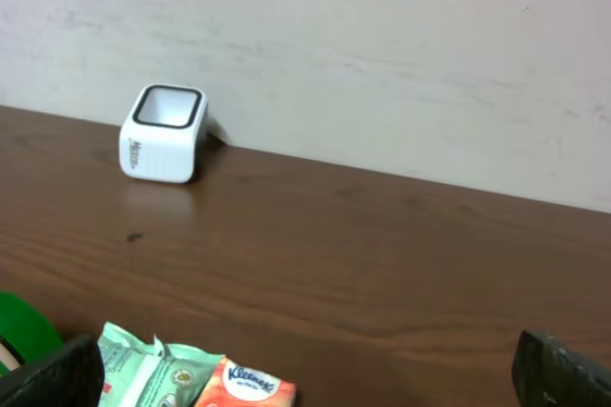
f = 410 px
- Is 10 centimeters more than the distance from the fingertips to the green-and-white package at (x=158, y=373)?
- no
